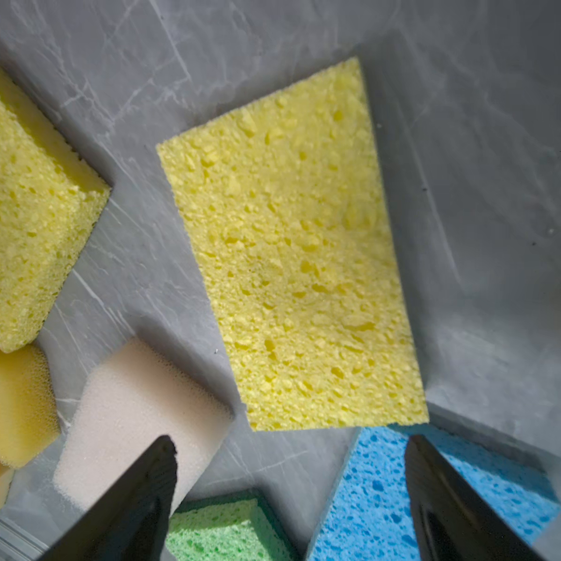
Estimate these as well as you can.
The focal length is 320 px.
Straight-line range from the fingertips to the blue sponge at <376, 496>: 7.7 cm.
